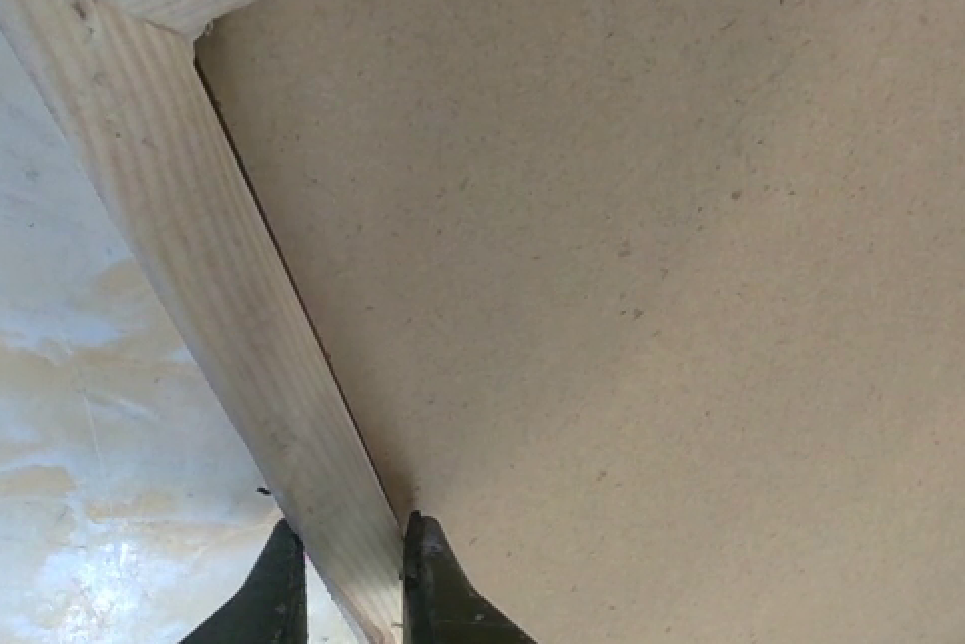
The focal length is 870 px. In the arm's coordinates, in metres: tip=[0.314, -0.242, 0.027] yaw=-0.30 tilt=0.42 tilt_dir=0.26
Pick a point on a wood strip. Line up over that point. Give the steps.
Wood strip: pixel (199, 227)
Where the gripper would land: (346, 510)
Offset right in the picture ≈ -0.021 m
Offset up in the picture ≈ 0.056 m
Picture right, in the arm's axes = (cos(yaw), sin(yaw)) = (cos(-0.30), sin(-0.30)) = (0.955, -0.296)
Picture up, in the arm's axes = (-sin(yaw), cos(yaw)) = (0.296, 0.955)
Move = offset right * picture right + offset up * picture up = -0.021 * (0.955, -0.296) + 0.056 * (0.296, 0.955) = (-0.003, 0.060) m
Goal = tip + move = (0.314, -0.242) + (-0.003, 0.060) = (0.311, -0.182) m
Distance to move = sqrt((-0.003)^2 + 0.060^2) = 0.060 m
Lined up already (within 0.02 m)? 0.060 >= 0.02, so no
